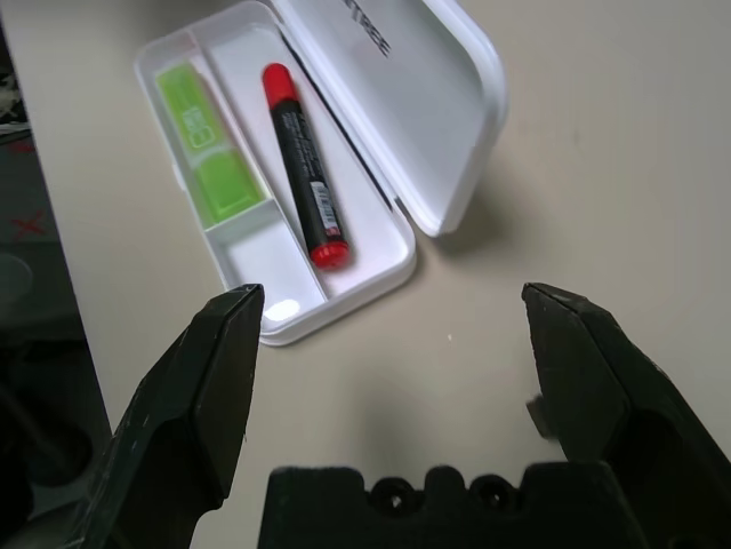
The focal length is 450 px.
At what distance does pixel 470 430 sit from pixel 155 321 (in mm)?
148

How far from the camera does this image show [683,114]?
0.721 feet

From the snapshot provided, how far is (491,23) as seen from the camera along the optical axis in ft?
0.84

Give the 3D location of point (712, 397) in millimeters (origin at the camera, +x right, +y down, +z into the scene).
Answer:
(137, 48, 173)

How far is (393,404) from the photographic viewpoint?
0.18 meters

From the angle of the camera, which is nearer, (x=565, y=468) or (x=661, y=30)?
(x=565, y=468)

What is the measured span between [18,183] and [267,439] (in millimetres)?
1405

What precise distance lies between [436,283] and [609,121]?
4.85 inches

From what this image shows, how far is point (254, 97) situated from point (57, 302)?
0.913ft

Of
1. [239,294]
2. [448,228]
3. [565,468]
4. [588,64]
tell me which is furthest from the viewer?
[588,64]

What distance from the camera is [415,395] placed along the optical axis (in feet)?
0.61

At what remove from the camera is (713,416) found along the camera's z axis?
0.17 meters

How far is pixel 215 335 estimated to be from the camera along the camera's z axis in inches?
3.70

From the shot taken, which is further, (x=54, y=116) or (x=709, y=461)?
(x=54, y=116)

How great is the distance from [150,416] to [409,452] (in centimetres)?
12.5

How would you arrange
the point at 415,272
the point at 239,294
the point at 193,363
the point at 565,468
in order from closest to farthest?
1. the point at 565,468
2. the point at 193,363
3. the point at 239,294
4. the point at 415,272

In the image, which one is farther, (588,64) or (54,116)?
(54,116)

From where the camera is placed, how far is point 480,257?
0.21 meters

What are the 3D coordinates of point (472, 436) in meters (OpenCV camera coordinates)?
(0.045, 0.064, 0.177)

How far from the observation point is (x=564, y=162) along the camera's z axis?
22.1 centimetres

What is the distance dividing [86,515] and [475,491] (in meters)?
0.05

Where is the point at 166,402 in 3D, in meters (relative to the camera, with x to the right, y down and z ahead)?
(-0.033, 0.022, 0.078)

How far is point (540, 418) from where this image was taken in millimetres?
177
